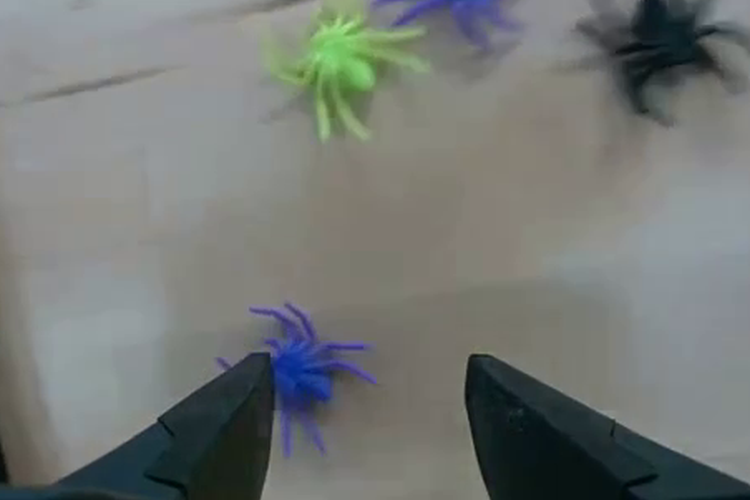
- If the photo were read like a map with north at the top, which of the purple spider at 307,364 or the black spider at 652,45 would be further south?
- the purple spider
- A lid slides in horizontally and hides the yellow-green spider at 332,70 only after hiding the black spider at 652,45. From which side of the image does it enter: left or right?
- right
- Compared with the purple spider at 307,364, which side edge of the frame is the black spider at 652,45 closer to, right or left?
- right
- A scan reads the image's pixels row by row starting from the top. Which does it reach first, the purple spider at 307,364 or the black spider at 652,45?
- the black spider
